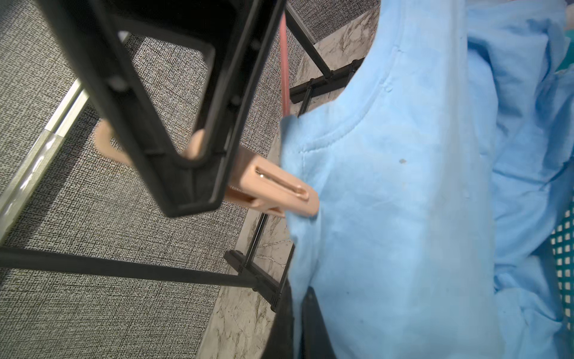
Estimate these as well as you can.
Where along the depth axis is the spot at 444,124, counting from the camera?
12.4 cm
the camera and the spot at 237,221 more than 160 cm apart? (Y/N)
N
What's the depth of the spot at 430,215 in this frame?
11.0 cm
